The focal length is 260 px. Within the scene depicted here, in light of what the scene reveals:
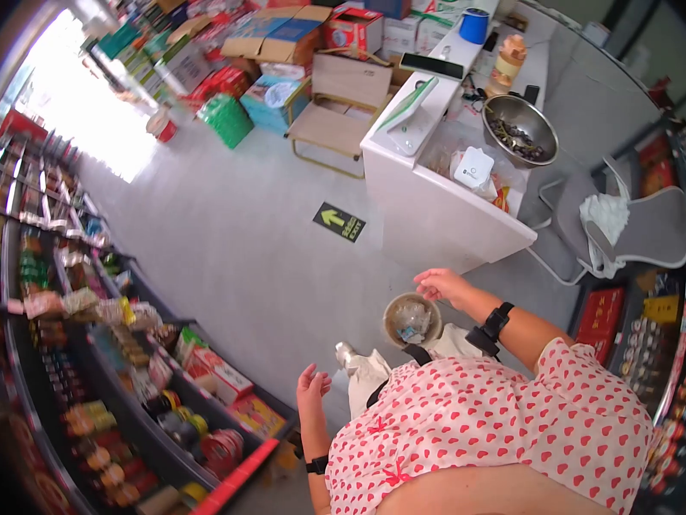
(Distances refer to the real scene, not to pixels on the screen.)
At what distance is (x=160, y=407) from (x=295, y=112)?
1.532 metres

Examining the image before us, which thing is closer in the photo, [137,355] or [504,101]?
[504,101]

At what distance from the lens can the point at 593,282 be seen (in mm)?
915

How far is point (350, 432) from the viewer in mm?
288

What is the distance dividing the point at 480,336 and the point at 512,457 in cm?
31.2

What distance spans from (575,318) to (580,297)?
0.436 feet

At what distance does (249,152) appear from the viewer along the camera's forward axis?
156.1cm

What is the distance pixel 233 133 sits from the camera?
144.2 centimetres

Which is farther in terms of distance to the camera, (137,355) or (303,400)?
(137,355)

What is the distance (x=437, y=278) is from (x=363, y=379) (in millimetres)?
490

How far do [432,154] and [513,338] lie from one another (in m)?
0.456

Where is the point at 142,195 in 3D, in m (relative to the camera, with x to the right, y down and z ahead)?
(-1.590, -0.498, 1.580)

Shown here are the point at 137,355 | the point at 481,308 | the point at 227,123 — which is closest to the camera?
the point at 481,308

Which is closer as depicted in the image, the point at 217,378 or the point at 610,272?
the point at 610,272

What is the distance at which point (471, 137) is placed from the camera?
0.589 metres

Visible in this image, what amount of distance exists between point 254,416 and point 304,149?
1.477m

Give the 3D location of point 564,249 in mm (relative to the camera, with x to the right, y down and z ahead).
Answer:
(1270, -60, 1122)

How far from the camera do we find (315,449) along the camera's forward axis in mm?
401

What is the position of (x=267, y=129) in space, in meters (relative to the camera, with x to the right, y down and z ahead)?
(-0.495, -0.819, 1.494)

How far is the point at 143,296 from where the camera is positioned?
1364 mm

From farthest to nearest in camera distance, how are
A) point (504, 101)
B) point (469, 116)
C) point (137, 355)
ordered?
point (137, 355) > point (469, 116) > point (504, 101)

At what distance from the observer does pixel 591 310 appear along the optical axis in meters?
0.895

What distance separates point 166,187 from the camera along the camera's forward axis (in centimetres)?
160.4
